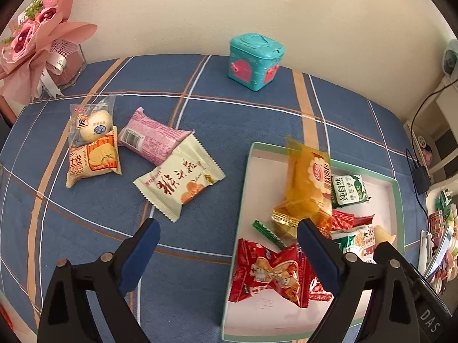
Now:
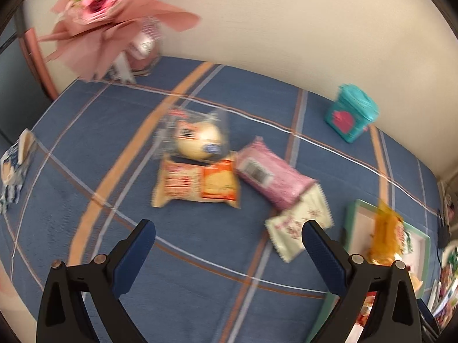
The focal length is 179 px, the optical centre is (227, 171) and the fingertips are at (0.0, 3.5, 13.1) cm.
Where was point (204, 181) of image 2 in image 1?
[89, 156]
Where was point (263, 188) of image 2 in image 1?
[139, 151]
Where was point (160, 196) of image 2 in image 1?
[69, 177]
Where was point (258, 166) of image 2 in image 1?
[132, 133]
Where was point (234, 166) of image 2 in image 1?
[113, 138]
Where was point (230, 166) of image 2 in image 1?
[108, 139]
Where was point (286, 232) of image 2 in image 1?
[156, 188]
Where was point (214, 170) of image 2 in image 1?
[95, 145]
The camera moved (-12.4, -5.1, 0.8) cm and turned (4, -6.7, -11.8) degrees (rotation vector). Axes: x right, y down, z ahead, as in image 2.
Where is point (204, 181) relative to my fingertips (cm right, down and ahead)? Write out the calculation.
Same point in image 1: (89, 156)
Lens distortion: too large to triangulate
Depth by eye ≈ 18.9 cm
Right of the camera = (x - centre x) · depth / focal length = (204 - 227) · 18.9 / 179 = -2.4 cm
Down from the camera = (y - centre y) · depth / focal length = (181 - 171) · 18.9 / 179 = 1.1 cm
Offset = (right, down, depth) - fingertips = (-2.4, 1.1, 18.9) - (0.0, 3.5, 13.1) = (-2.4, -2.4, 5.8) cm
Between the fingers? no
